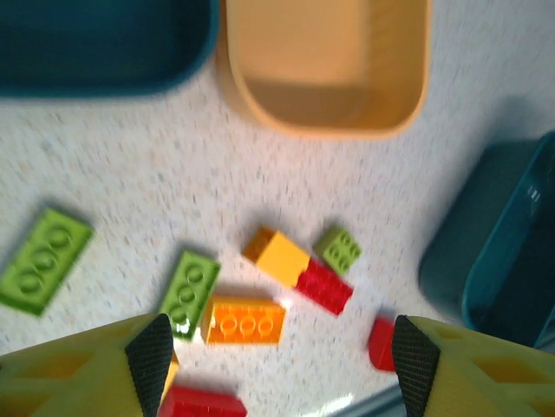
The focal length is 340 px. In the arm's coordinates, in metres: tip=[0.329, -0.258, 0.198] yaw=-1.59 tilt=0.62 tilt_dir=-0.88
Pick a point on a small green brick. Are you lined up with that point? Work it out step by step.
Small green brick: pixel (33, 275)
Where the gripper would land if it went straight down: (169, 235)
Error right in the picture ~ -0.085 m
Error up in the picture ~ -0.018 m
Picture right, in the arm's axes = (cos(yaw), sin(yaw)) = (cos(-1.59), sin(-1.59)) = (-0.019, -1.000)
Picture up, in the arm's axes = (-sin(yaw), cos(yaw)) = (1.000, -0.019)
Move = error right * picture right + error up * picture up = -0.085 * (-0.019, -1.000) + (-0.018) * (1.000, -0.019) = (-0.016, 0.085) m
Target = tip + move = (0.329, -0.258) + (-0.016, 0.085) = (0.313, -0.173) m
Length of the move = sqrt((-0.016)**2 + 0.085**2) = 0.086 m
Lined up (within 0.02 m)? 0.086 >= 0.02, so no
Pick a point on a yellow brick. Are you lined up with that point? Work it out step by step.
Yellow brick: pixel (270, 251)
Where the gripper would land if it went straight down: (169, 235)
Error right in the picture ~ 0.069 m
Error up in the picture ~ -0.012 m
Picture right, in the arm's axes = (cos(yaw), sin(yaw)) = (cos(-1.59), sin(-1.59)) = (-0.019, -1.000)
Picture up, in the arm's axes = (-sin(yaw), cos(yaw)) = (1.000, -0.019)
Move = error right * picture right + error up * picture up = 0.069 * (-0.019, -1.000) + (-0.012) * (1.000, -0.019) = (-0.013, -0.069) m
Target = tip + move = (0.329, -0.258) + (-0.013, -0.069) = (0.316, -0.327) m
Length of the move = sqrt((-0.013)**2 + (-0.069)**2) = 0.070 m
Lined up (within 0.02 m)? 0.070 >= 0.02, so no
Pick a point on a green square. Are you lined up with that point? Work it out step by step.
Green square: pixel (336, 248)
Where the gripper would land if it went straight down: (169, 235)
Error right in the picture ~ 0.137 m
Error up in the picture ~ -0.017 m
Picture right, in the arm's axes = (cos(yaw), sin(yaw)) = (cos(-1.59), sin(-1.59)) = (-0.019, -1.000)
Picture up, in the arm's axes = (-sin(yaw), cos(yaw)) = (1.000, -0.019)
Move = error right * picture right + error up * picture up = 0.137 * (-0.019, -1.000) + (-0.017) * (1.000, -0.019) = (-0.020, -0.137) m
Target = tip + move = (0.329, -0.258) + (-0.020, -0.137) = (0.309, -0.395) m
Length of the move = sqrt((-0.020)**2 + (-0.137)**2) = 0.138 m
Lined up (within 0.02 m)? 0.138 >= 0.02, so no
